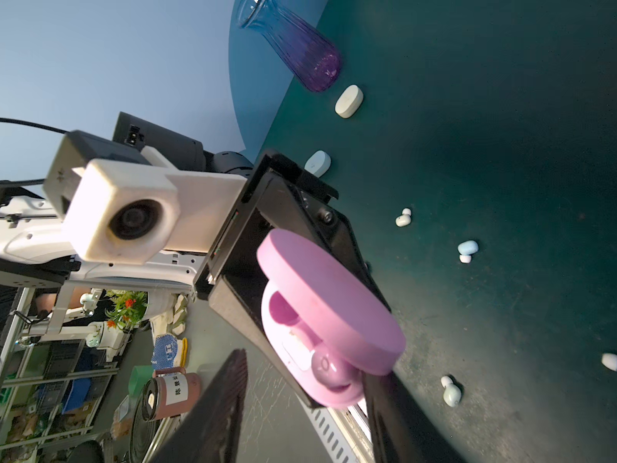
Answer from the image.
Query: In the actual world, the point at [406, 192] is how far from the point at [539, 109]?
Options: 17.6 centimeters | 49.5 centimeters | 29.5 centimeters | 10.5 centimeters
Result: 17.6 centimeters
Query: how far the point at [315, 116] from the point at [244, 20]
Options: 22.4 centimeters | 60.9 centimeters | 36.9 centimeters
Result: 22.4 centimeters
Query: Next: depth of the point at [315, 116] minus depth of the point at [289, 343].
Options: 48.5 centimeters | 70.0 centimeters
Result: 48.5 centimeters
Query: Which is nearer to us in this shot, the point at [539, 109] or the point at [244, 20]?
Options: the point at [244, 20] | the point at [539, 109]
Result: the point at [539, 109]
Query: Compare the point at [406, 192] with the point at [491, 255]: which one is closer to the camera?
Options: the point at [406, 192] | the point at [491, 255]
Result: the point at [491, 255]
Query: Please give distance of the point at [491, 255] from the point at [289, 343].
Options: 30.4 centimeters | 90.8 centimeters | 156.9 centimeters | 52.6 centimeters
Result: 30.4 centimeters
